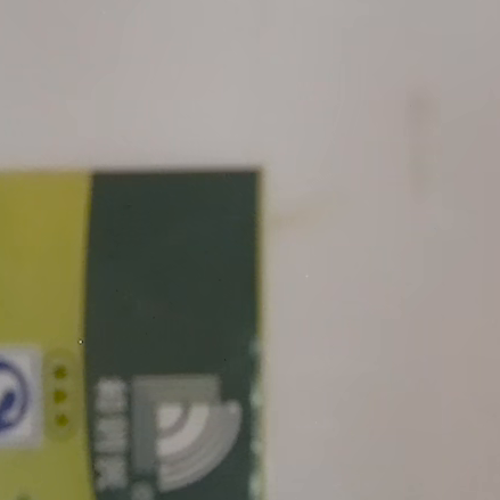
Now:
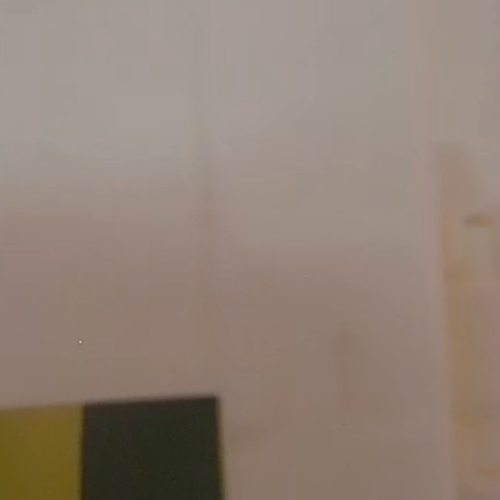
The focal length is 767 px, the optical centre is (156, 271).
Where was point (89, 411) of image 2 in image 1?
moved
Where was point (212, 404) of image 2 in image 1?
moved
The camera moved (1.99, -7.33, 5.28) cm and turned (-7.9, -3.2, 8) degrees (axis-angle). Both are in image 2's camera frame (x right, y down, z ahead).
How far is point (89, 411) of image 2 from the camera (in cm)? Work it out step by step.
Match in image 1: it moved, so can't triangulate
Depth ≈ 6.6 cm
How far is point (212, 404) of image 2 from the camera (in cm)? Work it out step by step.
Match in image 1: it moved, so can't triangulate
Depth ≈ 6.7 cm
